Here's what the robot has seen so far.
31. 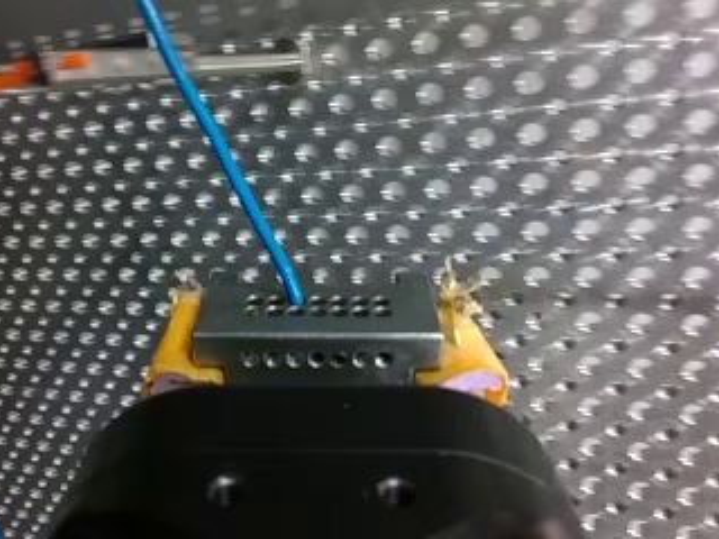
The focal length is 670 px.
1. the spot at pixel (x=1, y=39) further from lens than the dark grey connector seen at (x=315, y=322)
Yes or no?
yes
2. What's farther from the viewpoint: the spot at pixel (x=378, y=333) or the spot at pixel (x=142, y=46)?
spot at pixel (x=142, y=46)
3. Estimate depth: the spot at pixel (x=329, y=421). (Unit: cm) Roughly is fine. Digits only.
8
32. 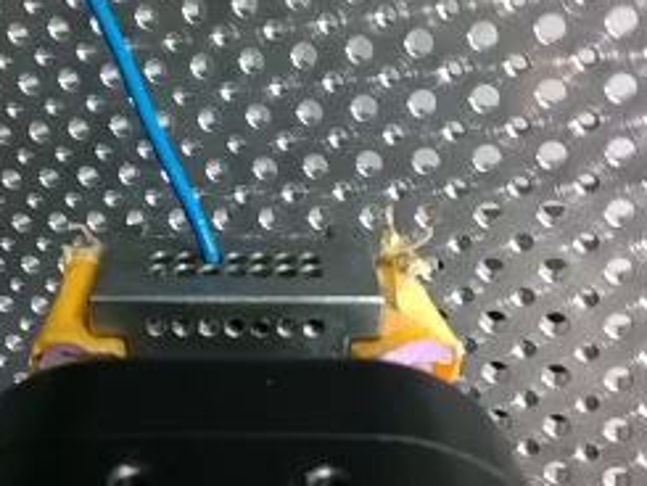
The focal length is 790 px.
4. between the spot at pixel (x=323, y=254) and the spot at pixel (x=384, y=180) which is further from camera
spot at pixel (x=384, y=180)
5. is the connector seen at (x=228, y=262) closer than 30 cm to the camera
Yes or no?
yes
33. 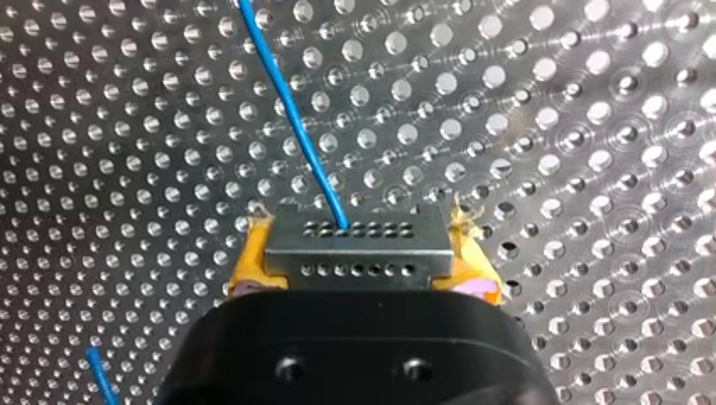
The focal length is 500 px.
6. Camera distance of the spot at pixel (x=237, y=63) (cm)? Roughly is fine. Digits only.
25
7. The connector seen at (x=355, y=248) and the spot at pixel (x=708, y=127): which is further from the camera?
spot at pixel (x=708, y=127)
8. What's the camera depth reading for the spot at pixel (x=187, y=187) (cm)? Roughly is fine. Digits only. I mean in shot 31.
34
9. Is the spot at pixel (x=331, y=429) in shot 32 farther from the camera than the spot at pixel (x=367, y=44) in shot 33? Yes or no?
no
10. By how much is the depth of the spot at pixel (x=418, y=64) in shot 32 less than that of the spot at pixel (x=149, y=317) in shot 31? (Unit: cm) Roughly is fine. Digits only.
11
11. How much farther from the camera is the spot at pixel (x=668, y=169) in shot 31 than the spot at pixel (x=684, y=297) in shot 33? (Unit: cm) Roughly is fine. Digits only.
5
